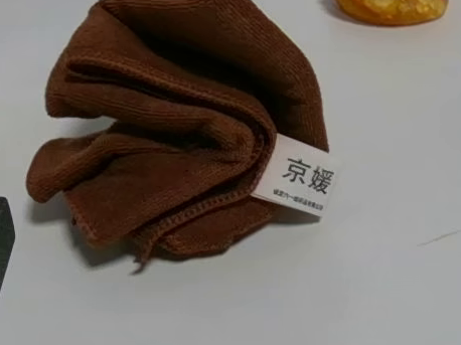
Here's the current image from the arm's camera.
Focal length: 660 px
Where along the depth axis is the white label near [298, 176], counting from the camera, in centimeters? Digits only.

26

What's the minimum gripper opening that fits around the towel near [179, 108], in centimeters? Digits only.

9

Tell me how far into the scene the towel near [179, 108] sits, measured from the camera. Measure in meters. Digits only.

0.25

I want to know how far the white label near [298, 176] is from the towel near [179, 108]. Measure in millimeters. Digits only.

56

